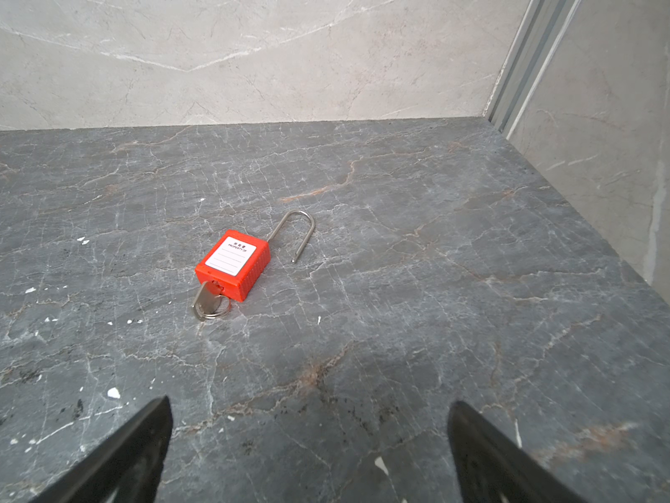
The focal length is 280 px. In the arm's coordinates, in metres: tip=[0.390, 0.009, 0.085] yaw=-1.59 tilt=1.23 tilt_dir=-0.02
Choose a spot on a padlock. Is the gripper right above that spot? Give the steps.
Padlock: pixel (236, 260)
Where the gripper would land: (306, 461)
Offset right in the picture ~ -0.053 m
Offset up in the picture ~ 0.115 m
Picture right, in the arm's axes = (cos(yaw), sin(yaw)) = (cos(-1.59), sin(-1.59)) = (-0.019, -1.000)
Picture up, in the arm's axes = (-sin(yaw), cos(yaw)) = (1.000, -0.019)
Move = offset right * picture right + offset up * picture up = -0.053 * (-0.019, -1.000) + 0.115 * (1.000, -0.019) = (0.116, 0.051) m
Target = tip + move = (0.390, 0.009) + (0.116, 0.051) = (0.506, 0.060) m
Length of the move = sqrt(0.116**2 + 0.051**2) = 0.127 m
Lined up (within 0.02 m)? 0.127 >= 0.02, so no
